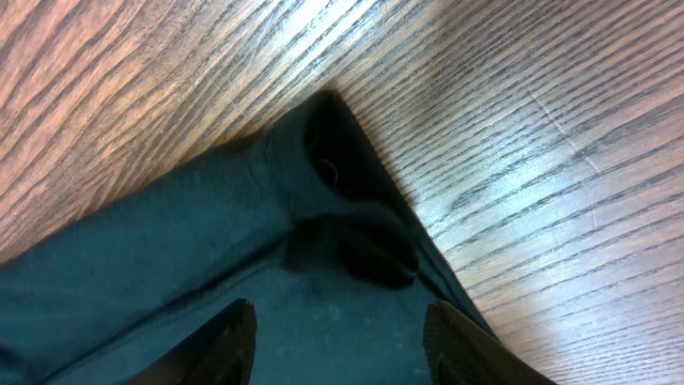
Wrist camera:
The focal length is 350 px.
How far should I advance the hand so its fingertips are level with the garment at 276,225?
Estimated 61 mm.
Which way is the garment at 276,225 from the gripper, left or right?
From what I can see, left.
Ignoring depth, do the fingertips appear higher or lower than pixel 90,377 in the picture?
The fingertips are higher in the picture.
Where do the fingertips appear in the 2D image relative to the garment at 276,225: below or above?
The fingertips appear below the garment at 276,225 in the 2D image.
